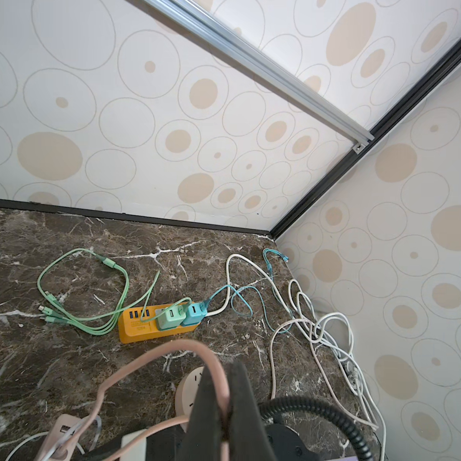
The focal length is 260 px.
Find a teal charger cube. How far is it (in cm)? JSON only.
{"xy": [173, 315], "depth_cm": 46.5}
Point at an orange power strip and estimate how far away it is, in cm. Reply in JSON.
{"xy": [134, 330], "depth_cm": 45.7}
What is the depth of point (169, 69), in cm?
45.4
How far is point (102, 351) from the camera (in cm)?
43.7
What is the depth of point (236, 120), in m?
0.585
